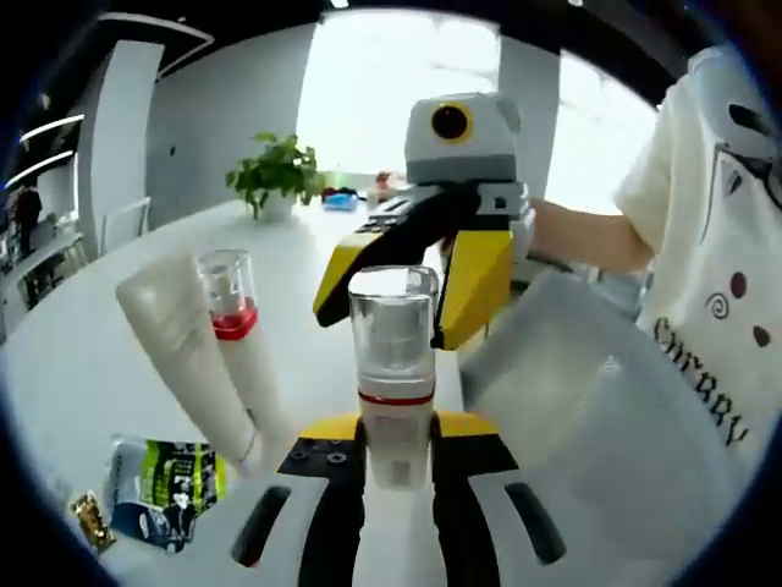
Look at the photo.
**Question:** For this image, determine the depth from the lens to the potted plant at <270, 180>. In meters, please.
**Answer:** 0.765 meters

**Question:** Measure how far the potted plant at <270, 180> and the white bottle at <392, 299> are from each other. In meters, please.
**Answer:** 0.907 meters

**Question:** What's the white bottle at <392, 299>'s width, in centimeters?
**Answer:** 2.6 centimeters

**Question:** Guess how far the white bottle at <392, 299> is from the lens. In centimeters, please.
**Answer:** 7.3 centimeters

